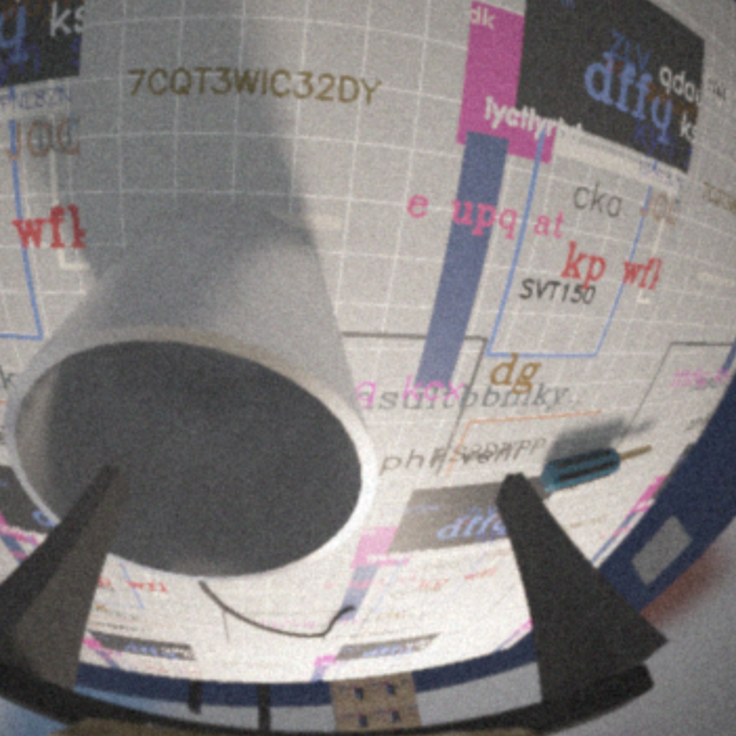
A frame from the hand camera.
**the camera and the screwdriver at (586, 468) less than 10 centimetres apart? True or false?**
false

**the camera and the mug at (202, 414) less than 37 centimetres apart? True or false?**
true

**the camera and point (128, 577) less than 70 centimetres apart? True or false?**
true

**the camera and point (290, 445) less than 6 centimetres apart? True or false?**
false

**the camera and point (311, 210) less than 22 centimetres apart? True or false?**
true

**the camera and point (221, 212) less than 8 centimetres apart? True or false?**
false

